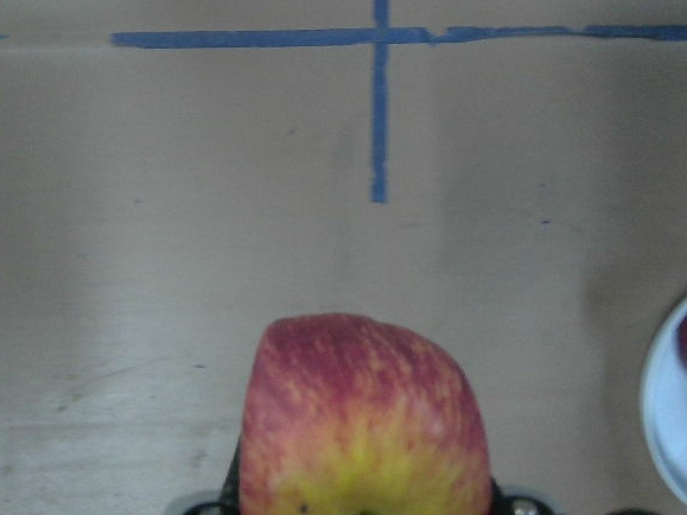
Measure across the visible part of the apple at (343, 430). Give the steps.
Actual size ≈ 5.3 cm
Edge pixels: (242, 430), (483, 430)
Size in pixels = 483 − 242 = 241 px
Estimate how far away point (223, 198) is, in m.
0.350
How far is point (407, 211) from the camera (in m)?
0.355
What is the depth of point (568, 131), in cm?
35.5
